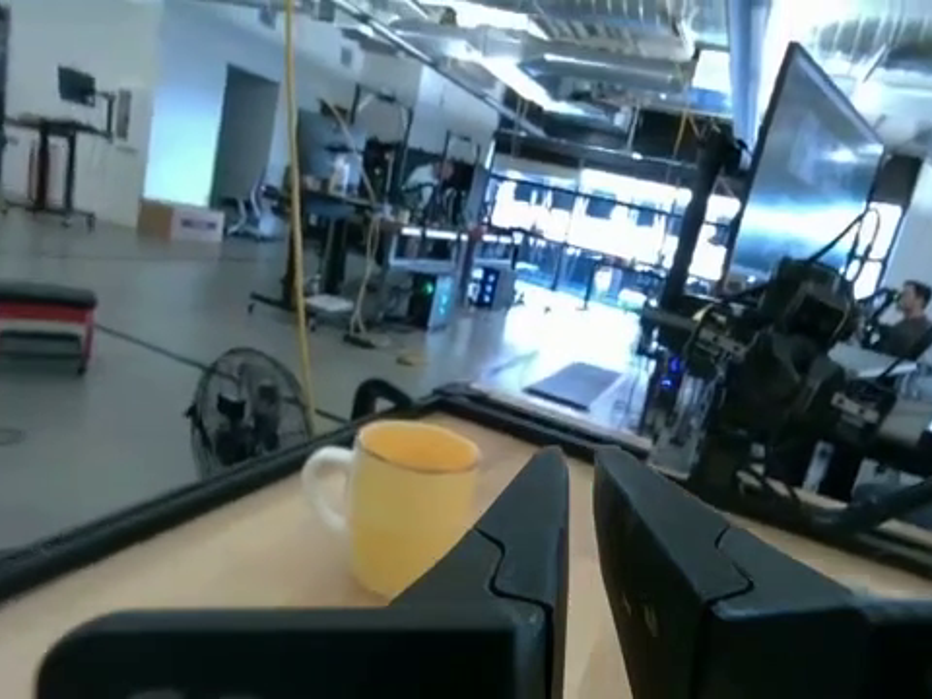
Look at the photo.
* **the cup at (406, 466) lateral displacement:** Left: 8.1 centimeters
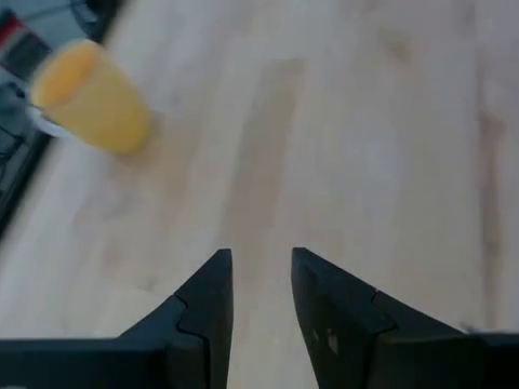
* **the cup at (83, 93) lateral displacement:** Left: 14.0 centimeters
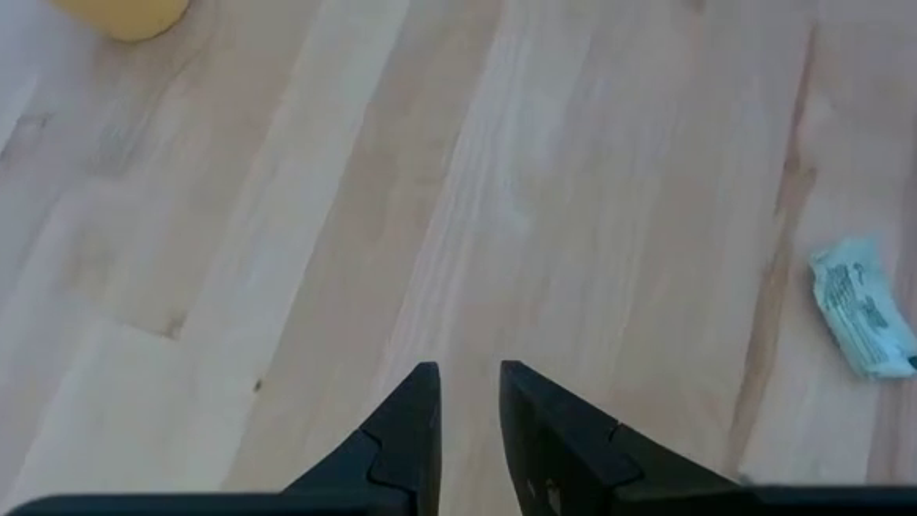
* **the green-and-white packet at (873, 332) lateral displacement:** Right: 16.3 centimeters
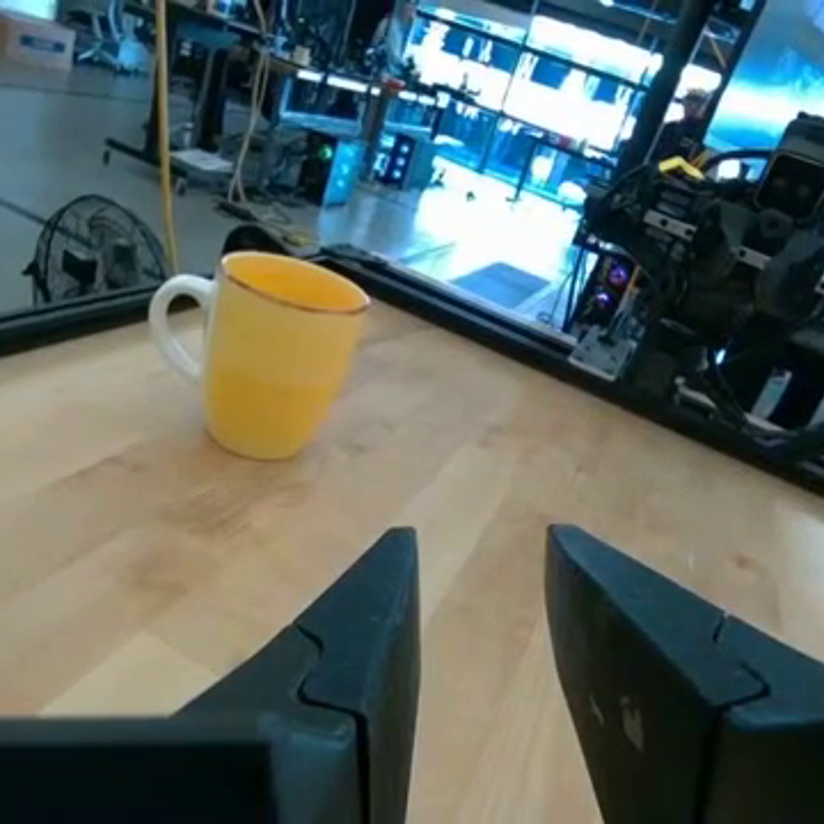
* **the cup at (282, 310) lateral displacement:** Left: 7.7 centimeters
